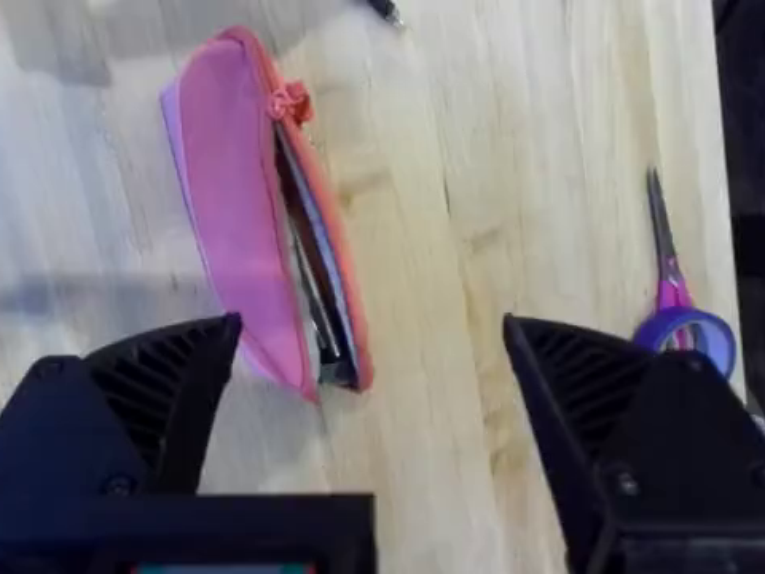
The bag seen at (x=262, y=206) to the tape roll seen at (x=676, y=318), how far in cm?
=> 40.0
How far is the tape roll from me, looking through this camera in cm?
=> 52.1
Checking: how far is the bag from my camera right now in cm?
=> 31.0
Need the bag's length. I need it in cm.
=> 21.5
